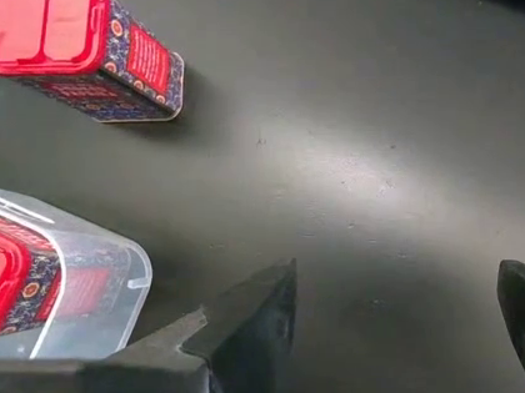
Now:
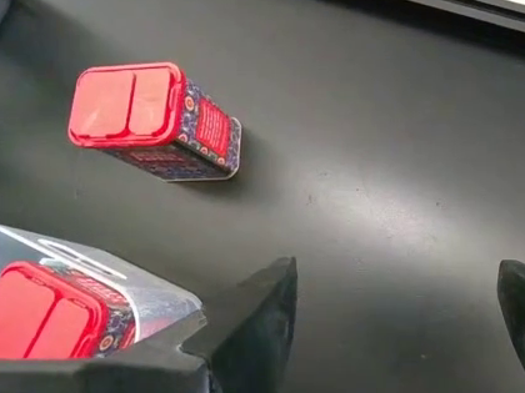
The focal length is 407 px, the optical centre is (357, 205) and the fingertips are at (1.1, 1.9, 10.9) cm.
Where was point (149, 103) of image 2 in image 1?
[66, 23]
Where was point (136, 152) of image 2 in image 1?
[59, 84]
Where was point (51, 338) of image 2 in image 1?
out of view
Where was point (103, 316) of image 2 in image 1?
[24, 261]
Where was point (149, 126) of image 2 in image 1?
[68, 51]
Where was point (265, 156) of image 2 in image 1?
[208, 95]
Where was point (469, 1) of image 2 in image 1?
out of view
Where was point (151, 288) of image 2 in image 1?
[84, 234]
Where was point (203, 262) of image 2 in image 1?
[145, 210]
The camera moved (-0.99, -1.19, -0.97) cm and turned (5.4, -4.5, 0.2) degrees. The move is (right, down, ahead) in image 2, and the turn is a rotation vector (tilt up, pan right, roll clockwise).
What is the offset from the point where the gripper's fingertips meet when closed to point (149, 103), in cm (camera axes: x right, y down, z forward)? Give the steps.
Match in image 1: (66, 23)
Lens distortion: small
With the camera's turn undone = (66, 23) rotated by (-5.4, 4.5, -0.2) degrees = (120, 76)
Shift in x = 120 - 149 = -29 px
Pixels from centre = 120 - 357 = -237 px
Depth = (focal length * move right - pixels from centre * move ahead) / shift = (407 * (-0.99) - (-237) * (-0.97)) / (-29) = (-402.93 - 229.89) / (-29) = -632.82 / (-29) = 21.8 cm
Right of the camera ~ -11.3 cm
Down from the camera ~ -5.5 cm
From the fingertips = (right, down, depth) - fingertips = (-11.3, -5.5, 21.8) - (1.1, 1.9, 10.9) = (-12.4, -7.4, 10.9) cm
Would closing now pinch that exact spot? no
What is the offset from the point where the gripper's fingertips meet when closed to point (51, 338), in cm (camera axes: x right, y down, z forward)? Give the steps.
Match in image 1: out of view, so can't triangulate
Depth ~ 19.5 cm
Right of the camera ~ -14.9 cm
Down from the camera ~ 6.5 cm
From the fingertips = (right, down, depth) - fingertips = (-14.9, 6.5, 19.5) - (1.1, 1.9, 10.9) = (-16.0, 4.6, 8.6) cm
Would closing now pinch that exact spot? no
